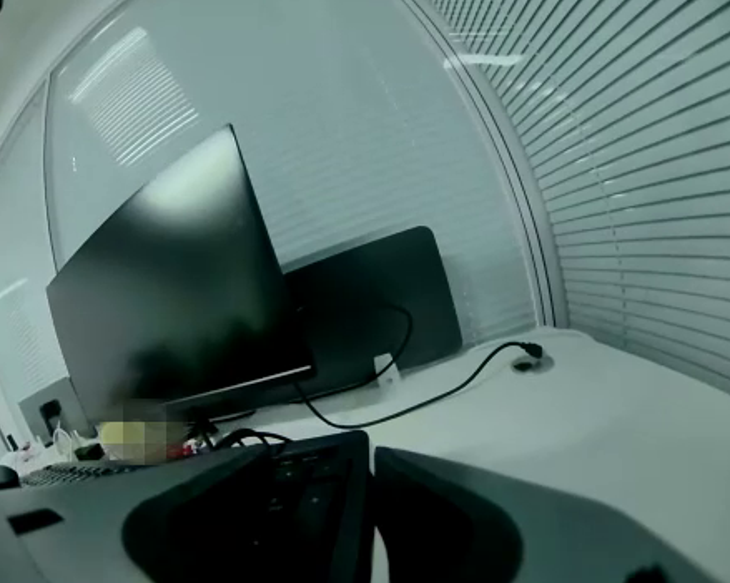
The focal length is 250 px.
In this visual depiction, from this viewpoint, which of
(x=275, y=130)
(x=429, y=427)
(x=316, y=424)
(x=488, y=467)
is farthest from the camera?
(x=275, y=130)

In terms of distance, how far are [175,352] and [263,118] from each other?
50.8cm

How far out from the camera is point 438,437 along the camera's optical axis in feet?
0.88

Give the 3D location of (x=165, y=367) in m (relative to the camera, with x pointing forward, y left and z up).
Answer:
(0.298, 0.304, -0.112)

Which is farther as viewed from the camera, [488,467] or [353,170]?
[353,170]

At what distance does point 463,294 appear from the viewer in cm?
49.8

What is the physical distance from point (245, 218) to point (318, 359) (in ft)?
0.91

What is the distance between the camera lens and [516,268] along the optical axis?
49.1 centimetres

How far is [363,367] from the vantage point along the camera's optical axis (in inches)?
17.56

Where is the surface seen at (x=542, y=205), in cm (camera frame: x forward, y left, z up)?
(46.1, -35.7, 17.8)

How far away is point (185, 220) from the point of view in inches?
11.36

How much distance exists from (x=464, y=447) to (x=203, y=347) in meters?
0.35

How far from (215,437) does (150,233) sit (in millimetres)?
397

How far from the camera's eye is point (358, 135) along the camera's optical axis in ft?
1.57

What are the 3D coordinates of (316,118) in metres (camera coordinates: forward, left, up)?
(0.476, 0.088, 0.364)

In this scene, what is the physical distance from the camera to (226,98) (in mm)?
466

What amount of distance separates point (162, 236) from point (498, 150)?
0.62m

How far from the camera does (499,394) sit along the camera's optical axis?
0.31 metres

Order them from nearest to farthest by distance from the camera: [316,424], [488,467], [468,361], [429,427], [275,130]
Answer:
[488,467] → [429,427] → [316,424] → [468,361] → [275,130]

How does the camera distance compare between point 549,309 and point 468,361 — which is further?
point 549,309

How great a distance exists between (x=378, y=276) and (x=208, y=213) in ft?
0.91

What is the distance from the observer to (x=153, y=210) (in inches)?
11.47

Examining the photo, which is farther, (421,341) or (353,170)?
(353,170)
